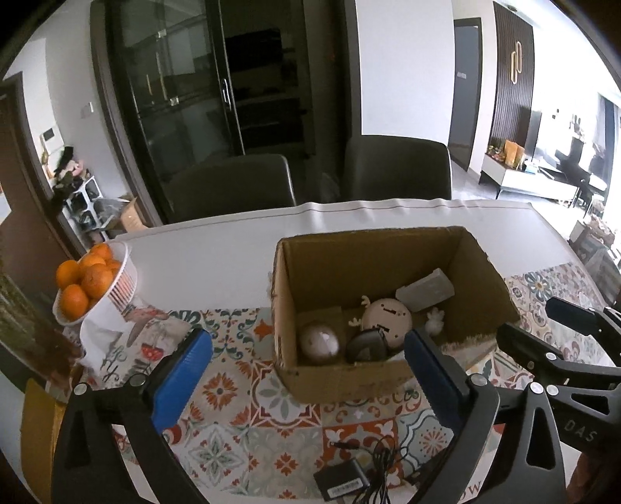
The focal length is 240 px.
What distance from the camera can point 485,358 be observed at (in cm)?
27.3

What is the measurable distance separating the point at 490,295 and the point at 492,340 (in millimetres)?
70

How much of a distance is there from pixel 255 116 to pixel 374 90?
0.787 meters

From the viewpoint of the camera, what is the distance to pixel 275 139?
148.3 centimetres

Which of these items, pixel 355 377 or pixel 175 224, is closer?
pixel 355 377

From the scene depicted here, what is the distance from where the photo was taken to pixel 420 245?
271mm

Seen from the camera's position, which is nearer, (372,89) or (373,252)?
(373,252)

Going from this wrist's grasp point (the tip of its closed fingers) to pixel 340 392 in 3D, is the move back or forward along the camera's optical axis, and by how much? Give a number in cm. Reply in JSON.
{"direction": "forward", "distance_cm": 8.6}

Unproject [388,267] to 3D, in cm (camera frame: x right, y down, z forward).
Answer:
(10.3, 0.5, 29.4)

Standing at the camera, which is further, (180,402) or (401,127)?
(401,127)

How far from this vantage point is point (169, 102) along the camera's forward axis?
3.394 feet

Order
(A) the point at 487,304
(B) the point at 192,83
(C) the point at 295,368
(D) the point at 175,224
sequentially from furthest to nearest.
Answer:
1. (B) the point at 192,83
2. (D) the point at 175,224
3. (A) the point at 487,304
4. (C) the point at 295,368

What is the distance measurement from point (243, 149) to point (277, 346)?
1436 mm

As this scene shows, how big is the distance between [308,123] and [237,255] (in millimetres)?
1265

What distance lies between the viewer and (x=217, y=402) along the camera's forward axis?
273 millimetres

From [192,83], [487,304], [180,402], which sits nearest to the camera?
[180,402]

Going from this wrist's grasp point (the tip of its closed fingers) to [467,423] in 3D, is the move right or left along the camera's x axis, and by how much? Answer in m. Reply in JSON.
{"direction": "right", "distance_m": 0.046}

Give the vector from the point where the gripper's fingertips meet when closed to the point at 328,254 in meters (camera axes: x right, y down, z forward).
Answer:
(0.024, -0.045, 0.144)

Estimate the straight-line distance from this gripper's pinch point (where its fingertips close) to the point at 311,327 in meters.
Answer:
0.179

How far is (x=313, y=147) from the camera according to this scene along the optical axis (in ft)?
4.856

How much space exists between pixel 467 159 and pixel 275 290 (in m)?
3.437

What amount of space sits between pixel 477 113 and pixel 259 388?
3.185m

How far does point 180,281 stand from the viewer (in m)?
0.442

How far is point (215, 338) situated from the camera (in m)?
0.348

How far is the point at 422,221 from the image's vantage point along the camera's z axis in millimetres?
517

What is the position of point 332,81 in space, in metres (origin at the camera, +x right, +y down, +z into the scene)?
(0.151, -1.104, 1.137)

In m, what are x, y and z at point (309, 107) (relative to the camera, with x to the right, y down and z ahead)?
(0.011, -1.000, 1.298)
